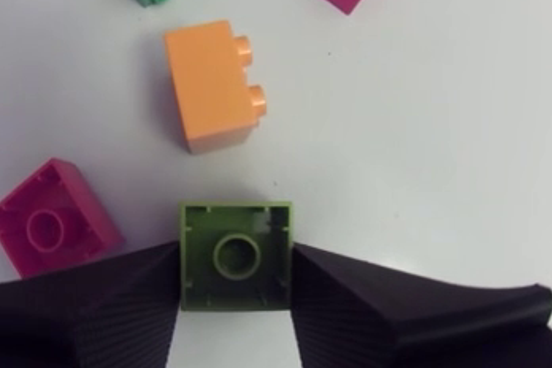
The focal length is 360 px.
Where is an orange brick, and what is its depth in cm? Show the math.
Position in the image: (214, 81)
Edge pixels: (175, 93), (246, 78)
Span in the image = √((246 − 175)² + (93 − 78)²) = 73 px
True span ≈ 1.9 cm
Depth = focal length × true span / span in the image = 360 × 1.9 / 73 = 9.4 cm
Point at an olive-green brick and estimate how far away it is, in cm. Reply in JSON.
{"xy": [237, 256], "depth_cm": 9.4}
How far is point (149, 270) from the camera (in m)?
0.069
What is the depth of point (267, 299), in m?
0.092
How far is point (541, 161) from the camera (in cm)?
13.5
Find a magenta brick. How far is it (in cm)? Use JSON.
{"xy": [53, 218], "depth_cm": 10.1}
